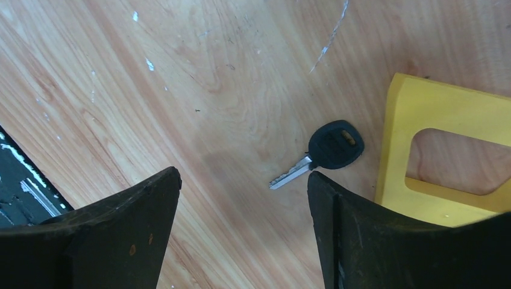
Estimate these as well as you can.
[request] distance gripper fingertips→the black-headed key at column 334, row 147? Answer in inches. No need to be exact. Return JSON.
[reply] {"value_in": 2}
[request] how much do we shift the wrist sideways to center the fingers on the yellow block at column 446, row 156
Answer in inches. No need to be exact. Return JSON. Positive means right.
[reply] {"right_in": 4}
